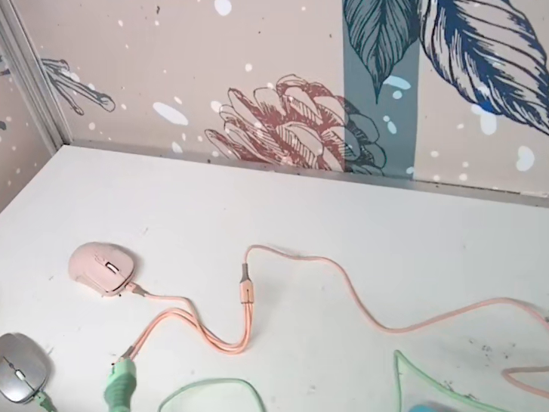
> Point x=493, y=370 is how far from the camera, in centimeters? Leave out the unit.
51.1
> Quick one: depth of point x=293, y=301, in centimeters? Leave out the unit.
58.9
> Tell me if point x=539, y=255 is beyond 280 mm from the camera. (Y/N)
Y
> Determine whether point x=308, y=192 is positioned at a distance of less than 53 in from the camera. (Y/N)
Y
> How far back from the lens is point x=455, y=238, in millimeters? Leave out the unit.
628
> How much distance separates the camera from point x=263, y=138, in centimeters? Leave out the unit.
79.3
